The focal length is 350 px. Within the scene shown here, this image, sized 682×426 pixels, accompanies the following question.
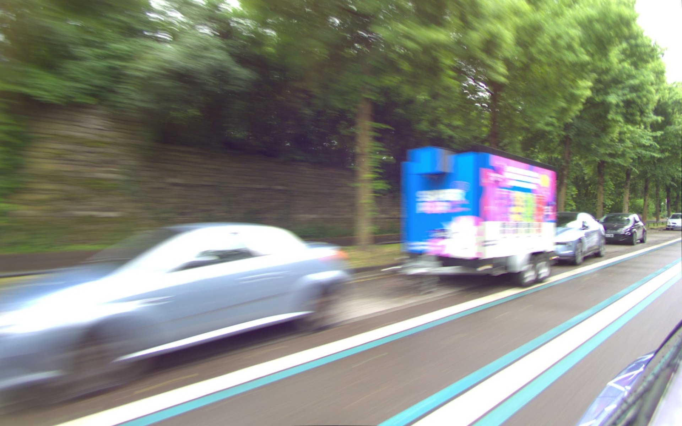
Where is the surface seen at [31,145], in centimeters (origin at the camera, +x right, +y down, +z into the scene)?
(-822, -166, 950)

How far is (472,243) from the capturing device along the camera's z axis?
6548 mm

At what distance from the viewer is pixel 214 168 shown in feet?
41.5

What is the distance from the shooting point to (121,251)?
4.29m

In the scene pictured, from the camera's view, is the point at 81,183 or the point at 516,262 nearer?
the point at 516,262

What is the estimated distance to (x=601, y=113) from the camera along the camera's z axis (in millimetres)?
19431

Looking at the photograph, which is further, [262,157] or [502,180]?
[262,157]

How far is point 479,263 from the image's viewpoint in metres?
6.46

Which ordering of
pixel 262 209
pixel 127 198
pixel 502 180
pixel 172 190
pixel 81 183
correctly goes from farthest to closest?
pixel 262 209
pixel 172 190
pixel 127 198
pixel 81 183
pixel 502 180

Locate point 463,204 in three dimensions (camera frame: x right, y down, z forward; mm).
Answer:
(2422, -85, 6717)

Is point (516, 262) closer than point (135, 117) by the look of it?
Yes

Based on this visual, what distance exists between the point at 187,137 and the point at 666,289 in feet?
44.1

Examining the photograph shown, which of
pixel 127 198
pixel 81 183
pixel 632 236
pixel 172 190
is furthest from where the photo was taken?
pixel 632 236

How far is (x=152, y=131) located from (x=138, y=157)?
3.11ft

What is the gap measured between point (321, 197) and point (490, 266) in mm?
9844

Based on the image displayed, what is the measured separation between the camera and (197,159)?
12315 mm

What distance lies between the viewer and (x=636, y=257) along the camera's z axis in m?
11.8

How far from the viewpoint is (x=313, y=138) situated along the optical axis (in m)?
15.7

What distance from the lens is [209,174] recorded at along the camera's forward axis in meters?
12.5

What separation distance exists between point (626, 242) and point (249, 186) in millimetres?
17678

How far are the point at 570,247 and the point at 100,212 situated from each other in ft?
44.5

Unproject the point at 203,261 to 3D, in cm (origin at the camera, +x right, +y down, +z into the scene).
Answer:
(-183, 70, 486)

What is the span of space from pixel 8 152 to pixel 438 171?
10779 mm
